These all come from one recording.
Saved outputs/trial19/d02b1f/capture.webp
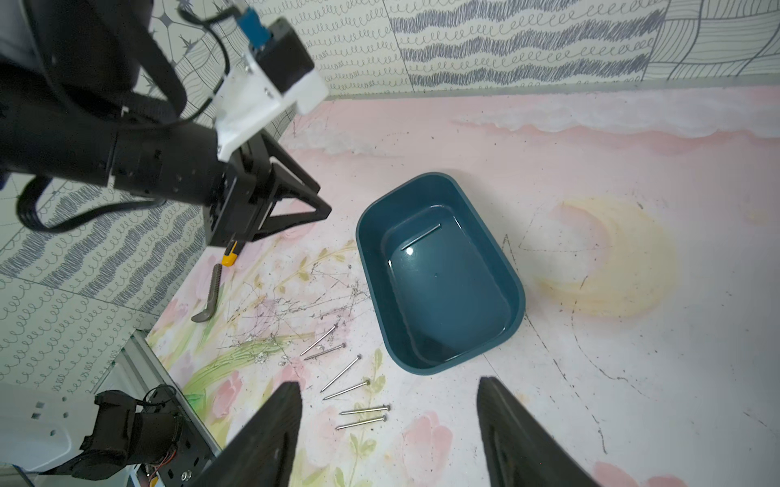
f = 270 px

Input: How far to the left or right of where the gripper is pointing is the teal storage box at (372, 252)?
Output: Left: 1.0 inches
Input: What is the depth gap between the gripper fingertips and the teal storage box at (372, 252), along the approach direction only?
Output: Roughly 12.0 inches
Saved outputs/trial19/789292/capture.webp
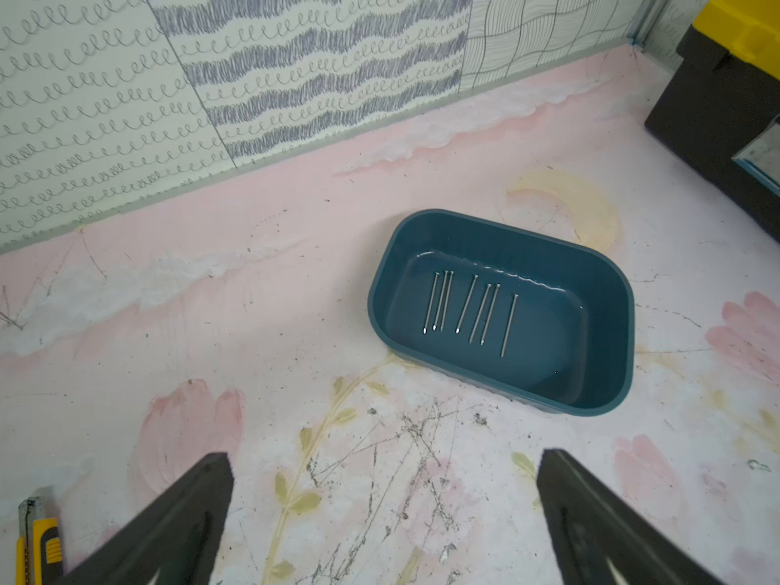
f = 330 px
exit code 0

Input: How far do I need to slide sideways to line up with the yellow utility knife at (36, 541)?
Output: Left: 12.2 inches
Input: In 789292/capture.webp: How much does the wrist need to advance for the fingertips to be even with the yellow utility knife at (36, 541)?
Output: Roughly 4.0 inches
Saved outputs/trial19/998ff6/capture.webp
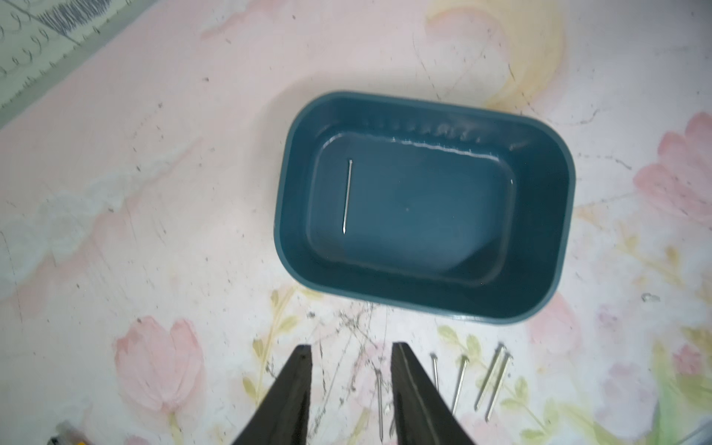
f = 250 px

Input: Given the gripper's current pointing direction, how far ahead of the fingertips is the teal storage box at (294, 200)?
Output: Roughly 6.3 inches
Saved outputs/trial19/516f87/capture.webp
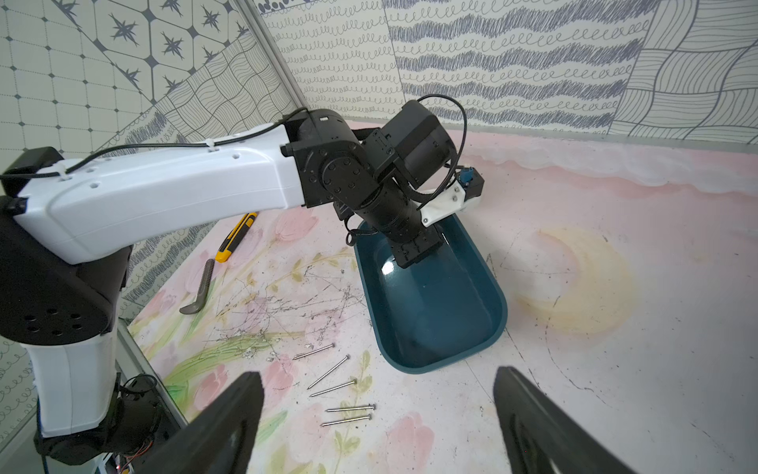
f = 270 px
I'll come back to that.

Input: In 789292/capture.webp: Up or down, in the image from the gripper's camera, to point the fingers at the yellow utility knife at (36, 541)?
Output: Down
